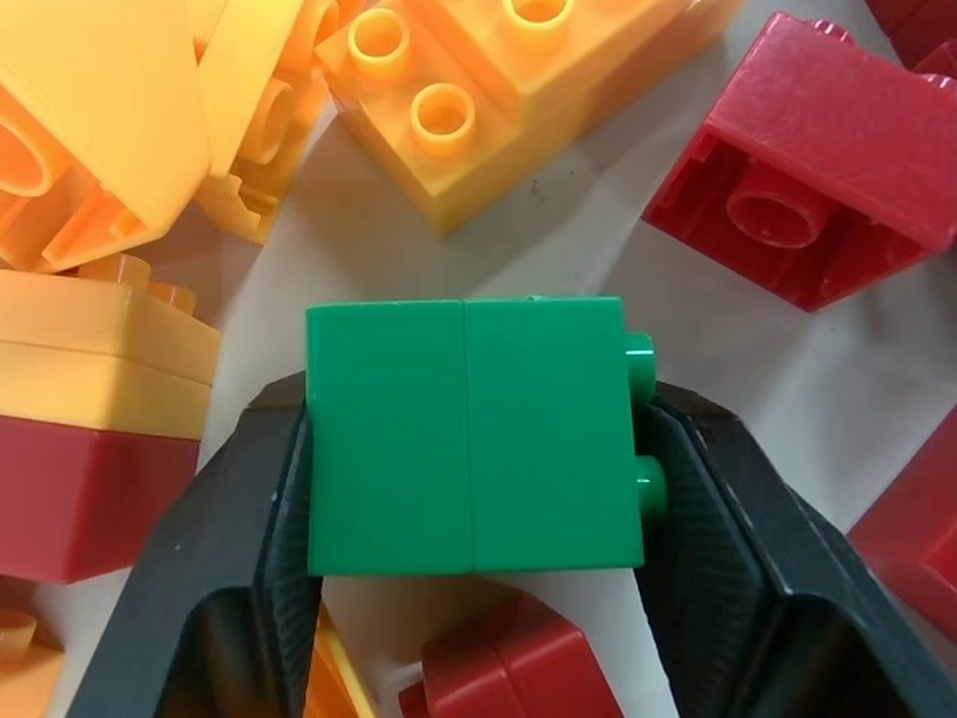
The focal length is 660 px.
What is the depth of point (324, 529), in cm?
7.8
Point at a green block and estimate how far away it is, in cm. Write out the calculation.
Pixel: (386, 361)
Edges: (387, 303), (391, 573)
Size in the image = sqrt((391 - 387)^2 + (573 - 303)^2) = 270 px
True size: about 3.3 cm
Distance = focal length * true size / size in the image = 660 * 3.3 / 270 = 8.1 cm
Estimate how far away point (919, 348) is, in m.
0.106
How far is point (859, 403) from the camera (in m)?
0.105
